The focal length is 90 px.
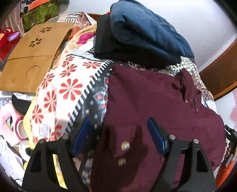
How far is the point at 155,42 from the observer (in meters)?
0.159

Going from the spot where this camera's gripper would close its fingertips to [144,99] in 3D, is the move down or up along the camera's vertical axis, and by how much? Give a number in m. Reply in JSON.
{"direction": "up", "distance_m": 0.028}

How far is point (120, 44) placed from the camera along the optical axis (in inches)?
7.16

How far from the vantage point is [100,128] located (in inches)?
5.31

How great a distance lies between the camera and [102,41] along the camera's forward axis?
19.2 centimetres

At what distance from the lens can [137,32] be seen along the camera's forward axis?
5.58 inches

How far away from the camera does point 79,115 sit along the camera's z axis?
126mm

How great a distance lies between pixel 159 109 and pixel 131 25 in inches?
6.43

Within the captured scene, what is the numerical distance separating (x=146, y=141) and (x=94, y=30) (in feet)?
1.465

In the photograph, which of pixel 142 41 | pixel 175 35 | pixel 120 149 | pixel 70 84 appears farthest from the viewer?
pixel 175 35

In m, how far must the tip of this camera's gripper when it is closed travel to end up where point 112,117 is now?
0.010

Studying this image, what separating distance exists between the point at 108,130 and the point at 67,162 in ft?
0.278

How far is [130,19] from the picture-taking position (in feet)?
0.378

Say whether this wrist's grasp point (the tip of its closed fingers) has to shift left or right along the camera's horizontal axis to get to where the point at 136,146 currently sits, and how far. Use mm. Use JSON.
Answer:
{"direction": "right", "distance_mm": 28}

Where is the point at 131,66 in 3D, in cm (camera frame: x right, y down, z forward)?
(3.3, -7.5, 22.9)

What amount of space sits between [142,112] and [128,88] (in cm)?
4.8

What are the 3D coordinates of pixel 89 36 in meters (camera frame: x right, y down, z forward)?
(-0.120, -0.241, 0.300)

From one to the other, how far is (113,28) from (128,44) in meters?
0.053

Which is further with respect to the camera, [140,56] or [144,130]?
[140,56]

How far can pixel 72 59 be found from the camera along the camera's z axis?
0.185m

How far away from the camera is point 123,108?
5.74 inches

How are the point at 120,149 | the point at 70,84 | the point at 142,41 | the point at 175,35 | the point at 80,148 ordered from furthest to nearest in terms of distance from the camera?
the point at 175,35 > the point at 142,41 > the point at 70,84 > the point at 120,149 > the point at 80,148

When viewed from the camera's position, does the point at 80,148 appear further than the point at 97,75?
No

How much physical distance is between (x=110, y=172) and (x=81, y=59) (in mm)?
234

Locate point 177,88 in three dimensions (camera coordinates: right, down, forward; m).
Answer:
(0.165, -0.020, 0.220)

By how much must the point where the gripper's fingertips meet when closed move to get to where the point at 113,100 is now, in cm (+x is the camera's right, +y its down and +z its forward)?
(-0.8, -2.7, 1.6)
